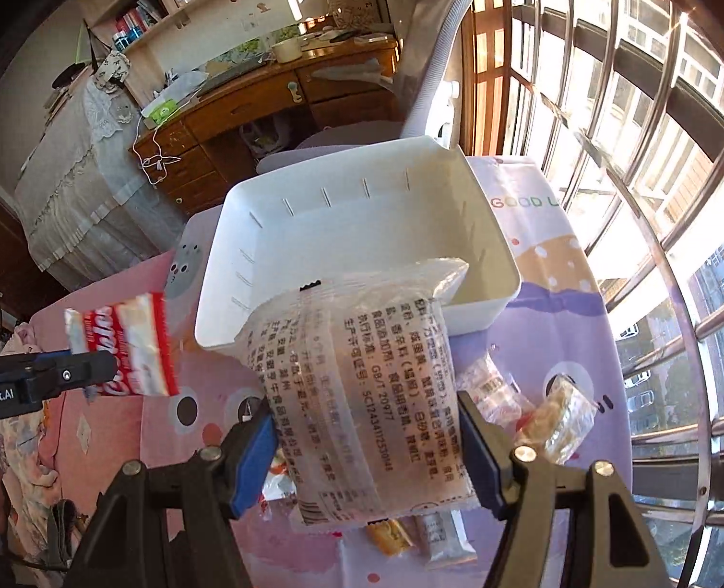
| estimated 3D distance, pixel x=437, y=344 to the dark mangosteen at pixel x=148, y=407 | not in the image |
